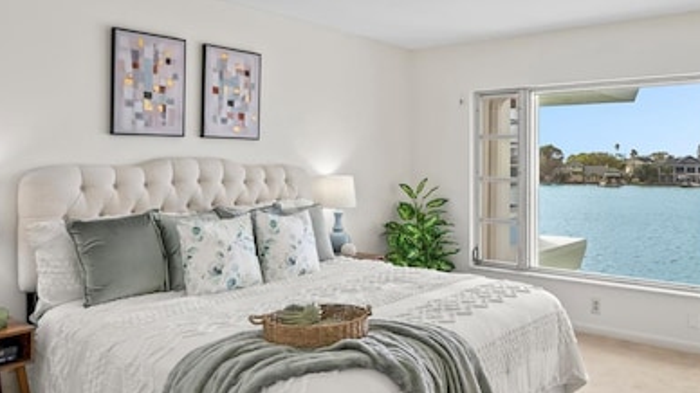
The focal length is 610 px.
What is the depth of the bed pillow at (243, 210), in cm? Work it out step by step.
Edge pixels: (212, 209), (273, 207)
Physical span ≈ 39.1 cm
Span in the image = sqrt((273 - 212)^2 + (209 - 207)^2) = 61 px
Depth = focal length * physical span / span in the image = 610 * 39.1 / 61 = 391.0 cm
